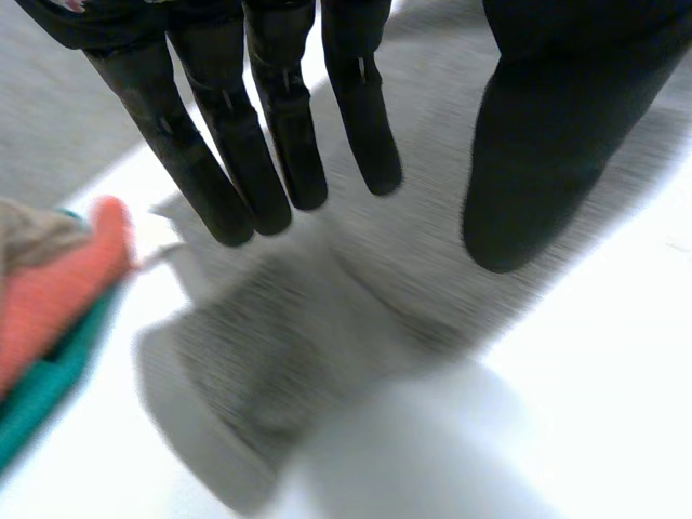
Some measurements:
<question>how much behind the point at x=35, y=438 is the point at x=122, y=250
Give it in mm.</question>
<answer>The point at x=122, y=250 is farther by 129 mm.</answer>
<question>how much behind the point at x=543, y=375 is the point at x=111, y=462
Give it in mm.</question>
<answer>The point at x=111, y=462 is farther by 65 mm.</answer>
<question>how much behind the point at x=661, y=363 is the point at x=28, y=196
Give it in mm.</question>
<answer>The point at x=28, y=196 is farther by 437 mm.</answer>
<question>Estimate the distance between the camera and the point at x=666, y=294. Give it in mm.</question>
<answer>169 mm or so.</answer>
